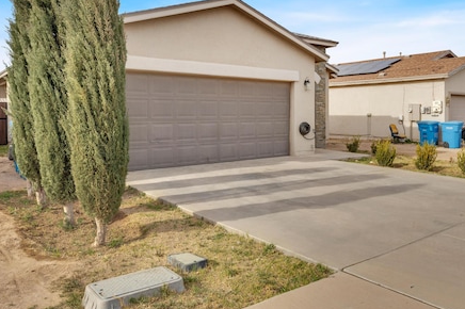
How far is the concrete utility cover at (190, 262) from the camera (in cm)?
351.2
